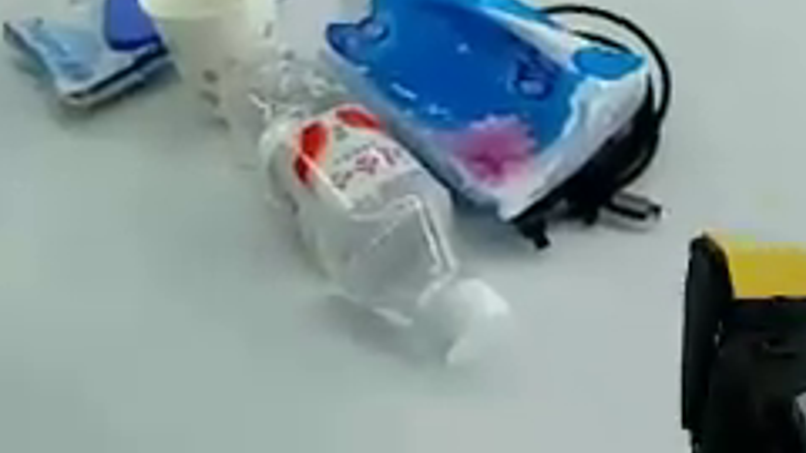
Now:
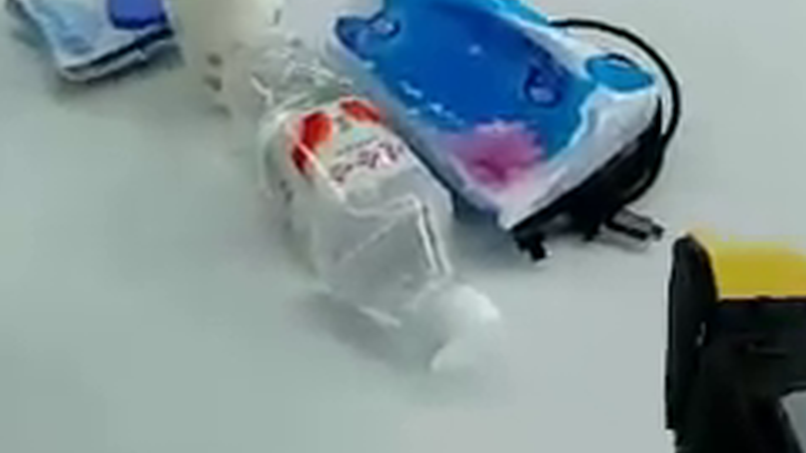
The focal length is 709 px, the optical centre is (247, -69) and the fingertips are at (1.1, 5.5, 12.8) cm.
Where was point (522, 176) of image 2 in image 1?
[518, 168]
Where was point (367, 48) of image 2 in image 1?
[359, 53]
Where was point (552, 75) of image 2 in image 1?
[541, 68]
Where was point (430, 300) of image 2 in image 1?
[437, 297]
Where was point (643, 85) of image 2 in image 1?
[631, 69]
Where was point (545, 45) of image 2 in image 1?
[532, 40]
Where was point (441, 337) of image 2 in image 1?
[451, 332]
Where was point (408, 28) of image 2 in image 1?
[396, 30]
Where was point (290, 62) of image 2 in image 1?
[285, 75]
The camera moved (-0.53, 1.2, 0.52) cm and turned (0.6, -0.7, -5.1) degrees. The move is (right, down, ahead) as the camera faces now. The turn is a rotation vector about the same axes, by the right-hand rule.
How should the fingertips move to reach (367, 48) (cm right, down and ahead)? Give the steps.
Match in image 1: (359, 53)
Lens distortion: small
Corrected for the turn = (359, 53) rotated by (-0.6, 0.7, 5.1) degrees = (356, 71)
Parallax in y = 71 - 48 = 23 px
Pixels from centre = 71 - (-69) = 140 px
Depth = (focal length * move down - pixels from centre * move ahead) / parallax = (709 * 1.2 - 140 * 0.52) / 23 = (850.8 - 72.8) / 23 = 778 / 23 = 33.8 cm
Right of the camera ~ 5.9 cm
Down from the camera ~ 5.7 cm
Offset = (right, down, depth) - fingertips = (5.9, 5.7, 33.8) - (1.1, 5.5, 12.8) = (4.8, 0.2, 21.0) cm
Is that point where the fingertips would close? no
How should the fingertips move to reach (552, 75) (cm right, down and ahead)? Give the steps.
Match in image 1: (541, 68)
Lens distortion: significant, but it mostly cancels in the depth
Corrected for the turn = (541, 68) rotated by (-0.6, 0.7, 5.1) degrees = (538, 103)
Parallax in y = 103 - 75 = 28 px
Pixels from centre = 103 - (-69) = 172 px
Depth = (focal length * move down - pixels from centre * move ahead) / parallax = (709 * 1.2 - 172 * 0.52) / 28 = (850.8 - 89.44) / 28 = 761.36 / 28 = 27.2 cm
Right of the camera ~ 12.7 cm
Down from the camera ~ 6.0 cm
Offset = (right, down, depth) - fingertips = (12.7, 6.0, 27.2) - (1.1, 5.5, 12.8) = (11.6, 0.5, 14.4) cm
Is that point where the fingertips would close? no
